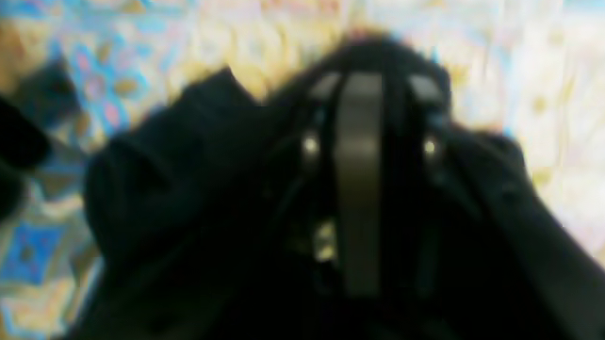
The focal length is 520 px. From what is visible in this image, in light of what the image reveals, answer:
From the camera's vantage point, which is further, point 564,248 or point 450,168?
point 450,168

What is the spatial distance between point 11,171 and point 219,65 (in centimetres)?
10.8

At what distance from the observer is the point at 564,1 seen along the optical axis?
0.714 feet

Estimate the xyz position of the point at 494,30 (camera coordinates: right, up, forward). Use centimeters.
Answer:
(8.9, 6.5, 22.6)

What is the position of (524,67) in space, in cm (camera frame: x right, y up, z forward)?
(9.9, 4.6, 21.6)

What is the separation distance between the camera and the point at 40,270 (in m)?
0.271

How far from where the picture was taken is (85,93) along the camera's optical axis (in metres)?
0.300

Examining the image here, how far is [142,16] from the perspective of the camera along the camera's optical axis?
30.4 cm

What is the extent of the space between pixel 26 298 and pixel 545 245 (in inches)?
10.31

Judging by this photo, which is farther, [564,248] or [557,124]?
[557,124]

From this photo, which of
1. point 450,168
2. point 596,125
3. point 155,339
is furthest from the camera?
point 596,125

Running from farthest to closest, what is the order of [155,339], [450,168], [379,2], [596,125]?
[379,2], [596,125], [450,168], [155,339]

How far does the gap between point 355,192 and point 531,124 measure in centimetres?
14.1

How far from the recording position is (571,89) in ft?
0.672

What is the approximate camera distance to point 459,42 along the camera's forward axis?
23.0 cm

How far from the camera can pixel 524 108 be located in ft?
0.689

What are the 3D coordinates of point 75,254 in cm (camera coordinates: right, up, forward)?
(-10.5, -4.0, 26.7)

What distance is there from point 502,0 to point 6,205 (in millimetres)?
221

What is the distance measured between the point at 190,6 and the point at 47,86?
3.64 inches

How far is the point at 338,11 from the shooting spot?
0.259 m

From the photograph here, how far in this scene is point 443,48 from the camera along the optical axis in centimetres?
23.3

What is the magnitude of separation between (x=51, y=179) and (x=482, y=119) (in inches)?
8.60
